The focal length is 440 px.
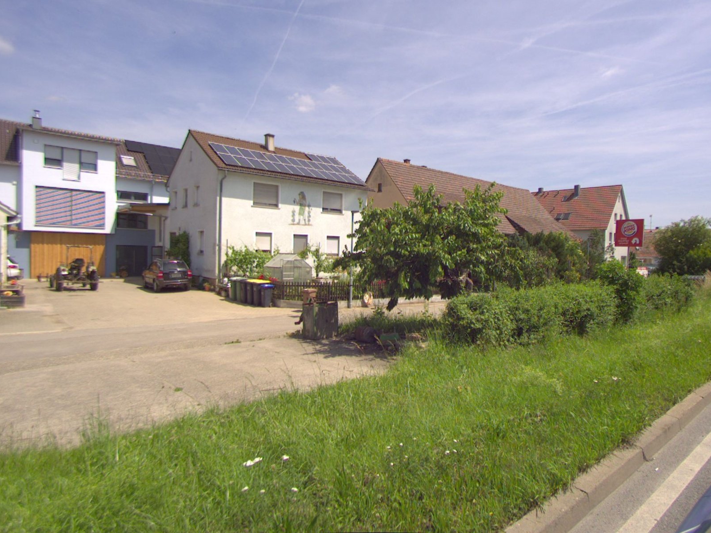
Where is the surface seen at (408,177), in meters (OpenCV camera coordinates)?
(4.69, -7.45, 38.32)

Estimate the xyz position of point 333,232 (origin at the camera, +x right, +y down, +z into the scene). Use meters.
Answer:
(-1.42, -2.16, 29.30)

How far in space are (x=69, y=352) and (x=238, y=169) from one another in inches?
632

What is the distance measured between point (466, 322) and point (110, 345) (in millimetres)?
8465

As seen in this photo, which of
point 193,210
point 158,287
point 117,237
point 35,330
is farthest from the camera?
point 117,237

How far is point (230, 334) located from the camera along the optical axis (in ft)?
41.1

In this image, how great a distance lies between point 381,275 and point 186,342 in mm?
5131

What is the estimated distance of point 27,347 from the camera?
34.8 ft

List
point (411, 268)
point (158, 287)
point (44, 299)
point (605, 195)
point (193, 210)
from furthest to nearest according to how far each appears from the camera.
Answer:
point (605, 195) → point (193, 210) → point (158, 287) → point (44, 299) → point (411, 268)

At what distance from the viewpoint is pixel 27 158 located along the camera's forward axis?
28.8 meters

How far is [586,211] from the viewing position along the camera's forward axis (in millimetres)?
57817

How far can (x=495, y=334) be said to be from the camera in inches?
313

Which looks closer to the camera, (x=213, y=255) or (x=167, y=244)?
(x=213, y=255)

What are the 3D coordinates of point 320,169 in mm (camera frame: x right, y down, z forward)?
(-2305, -6218, 29595)

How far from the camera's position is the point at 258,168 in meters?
25.6

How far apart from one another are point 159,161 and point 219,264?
52.6 feet

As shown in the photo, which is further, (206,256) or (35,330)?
(206,256)

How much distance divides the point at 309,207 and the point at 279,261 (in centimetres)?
617

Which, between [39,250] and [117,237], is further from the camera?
[117,237]

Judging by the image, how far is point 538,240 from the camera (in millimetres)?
31243

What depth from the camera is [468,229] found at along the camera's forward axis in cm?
960

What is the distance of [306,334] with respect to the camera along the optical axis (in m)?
11.7

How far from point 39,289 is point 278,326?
1643 cm
